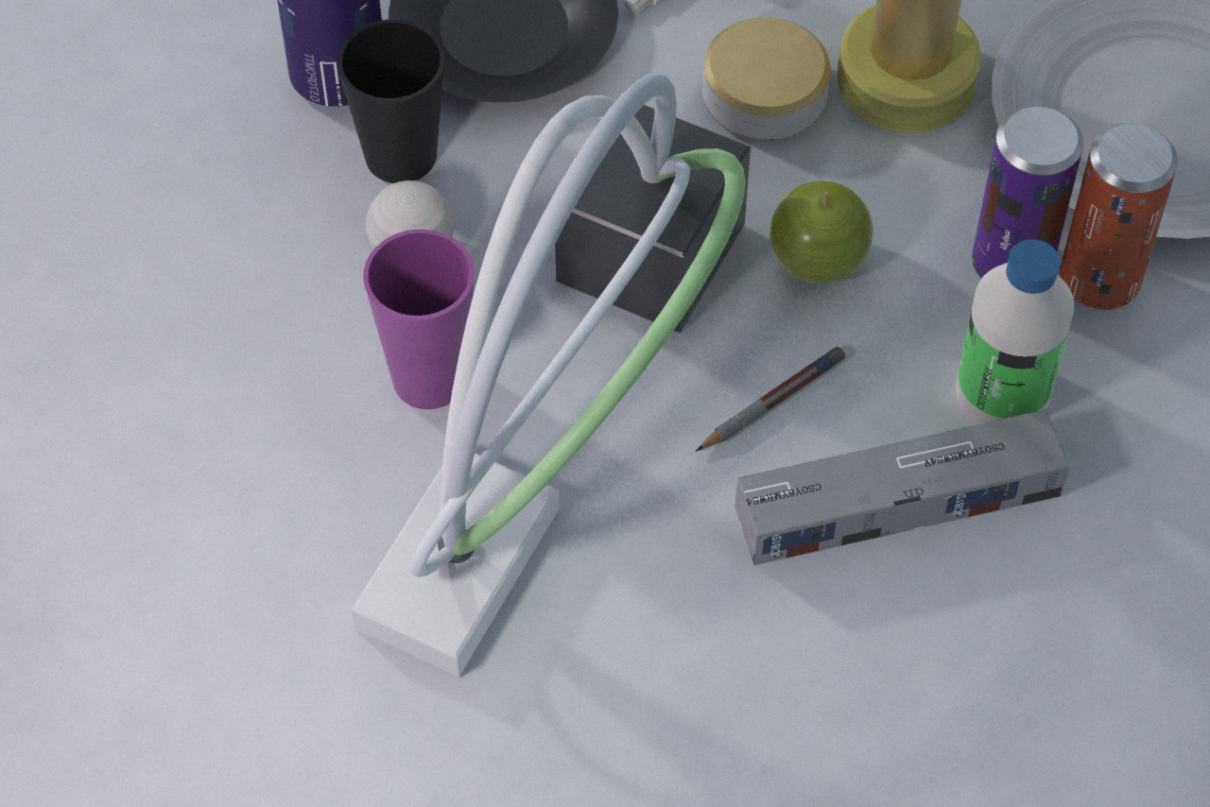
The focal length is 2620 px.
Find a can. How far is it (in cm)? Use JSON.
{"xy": [1117, 214], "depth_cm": 160.3}
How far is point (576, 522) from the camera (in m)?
1.607
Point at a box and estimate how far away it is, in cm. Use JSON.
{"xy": [900, 487], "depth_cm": 157.9}
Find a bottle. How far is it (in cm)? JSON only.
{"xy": [1015, 335], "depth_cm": 155.9}
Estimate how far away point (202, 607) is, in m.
1.575
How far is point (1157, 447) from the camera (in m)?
1.637
